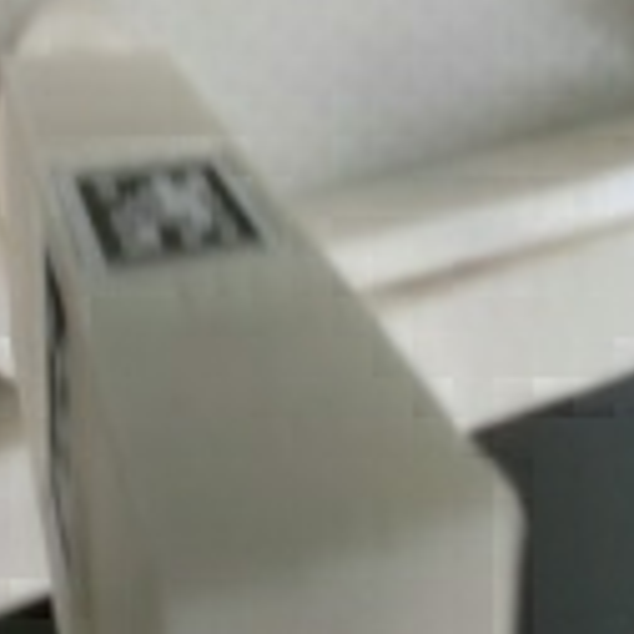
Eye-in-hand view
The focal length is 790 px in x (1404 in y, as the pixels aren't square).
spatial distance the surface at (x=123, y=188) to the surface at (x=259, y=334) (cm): 3.5
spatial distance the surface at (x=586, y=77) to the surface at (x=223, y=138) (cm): 12.5
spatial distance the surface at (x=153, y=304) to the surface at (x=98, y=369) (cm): 1.0
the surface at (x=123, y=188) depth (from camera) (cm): 10.6
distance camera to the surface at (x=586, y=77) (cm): 21.2
